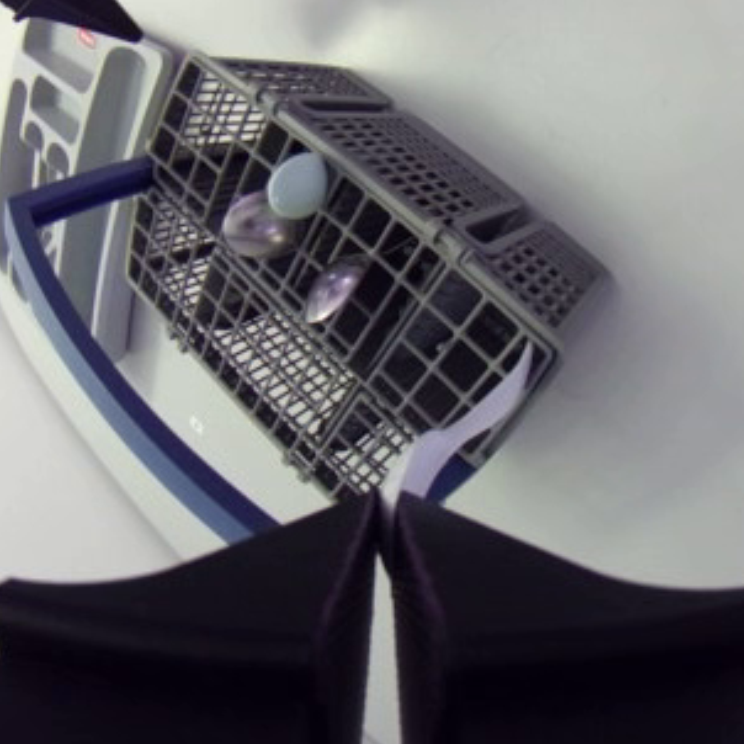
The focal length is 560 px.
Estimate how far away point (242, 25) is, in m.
0.343
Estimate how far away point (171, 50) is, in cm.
38.7
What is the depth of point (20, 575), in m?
0.567
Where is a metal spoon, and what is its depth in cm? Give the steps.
Position in the image: (333, 289)
Opposite edges: (307, 314), (364, 257)
Apparent size = sqrt((364 - 307)^2 + (314 - 257)^2) = 81 px
True size ≈ 3.1 cm
Depth = focal length * true size / apparent size = 560 * 3.1 / 81 = 21.4 cm
